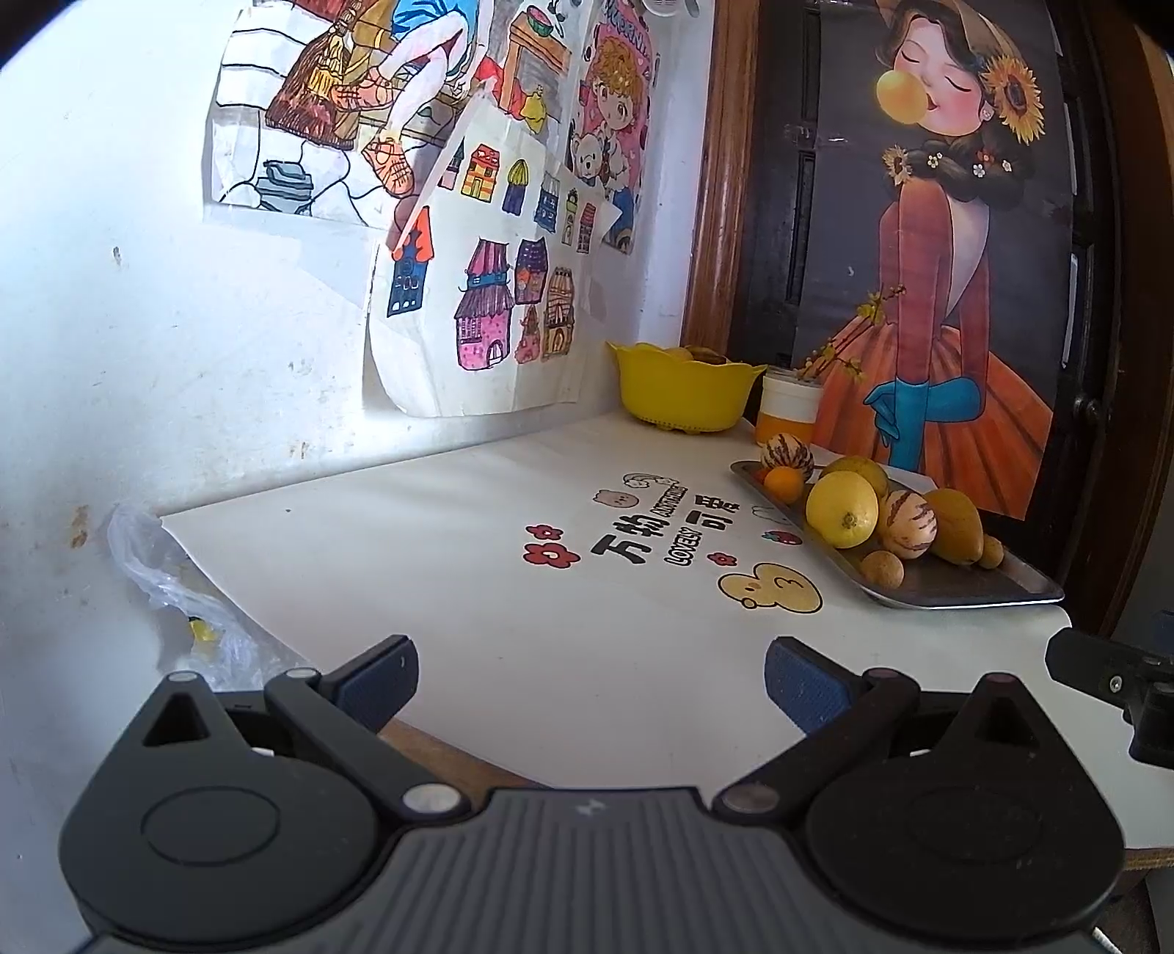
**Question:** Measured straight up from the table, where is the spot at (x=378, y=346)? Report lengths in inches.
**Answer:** 3.8 inches.

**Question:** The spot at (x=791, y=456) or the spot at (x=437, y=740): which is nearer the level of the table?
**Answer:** The spot at (x=437, y=740).

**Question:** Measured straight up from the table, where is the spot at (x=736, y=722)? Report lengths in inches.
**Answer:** 0.0 inches.

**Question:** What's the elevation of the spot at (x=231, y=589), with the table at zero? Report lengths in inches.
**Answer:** 0.7 inches.

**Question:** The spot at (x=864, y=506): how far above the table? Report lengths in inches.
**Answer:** 1.5 inches.

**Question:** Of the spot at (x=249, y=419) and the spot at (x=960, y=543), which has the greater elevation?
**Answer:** The spot at (x=249, y=419).

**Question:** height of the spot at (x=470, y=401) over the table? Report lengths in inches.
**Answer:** 1.9 inches.

